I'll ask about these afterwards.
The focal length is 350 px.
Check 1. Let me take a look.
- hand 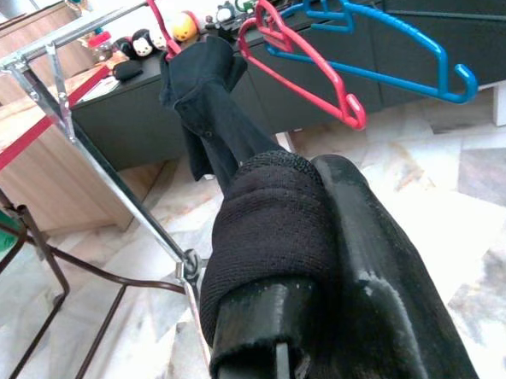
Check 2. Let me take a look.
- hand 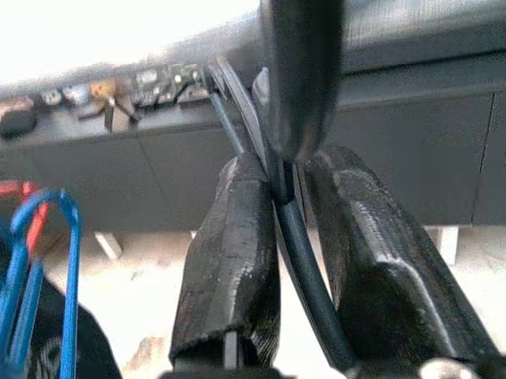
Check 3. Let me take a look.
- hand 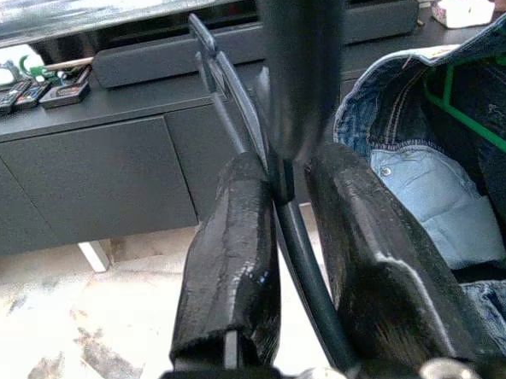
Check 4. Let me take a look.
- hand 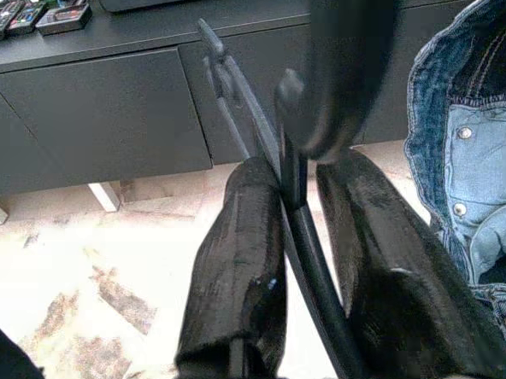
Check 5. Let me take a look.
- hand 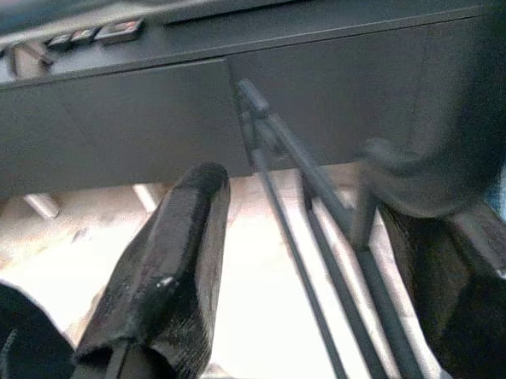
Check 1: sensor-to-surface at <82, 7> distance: 141cm
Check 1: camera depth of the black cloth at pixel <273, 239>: 6cm
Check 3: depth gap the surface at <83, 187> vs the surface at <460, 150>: 56cm
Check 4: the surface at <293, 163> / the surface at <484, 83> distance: 24cm
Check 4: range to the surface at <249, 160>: 10cm
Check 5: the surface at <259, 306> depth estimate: 88cm
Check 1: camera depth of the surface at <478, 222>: 93cm
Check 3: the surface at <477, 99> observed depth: 26cm
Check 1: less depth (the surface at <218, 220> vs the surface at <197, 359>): the surface at <218, 220>
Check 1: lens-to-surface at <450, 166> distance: 109cm
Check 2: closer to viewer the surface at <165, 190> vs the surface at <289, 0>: the surface at <289, 0>
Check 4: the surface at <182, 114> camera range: 78cm
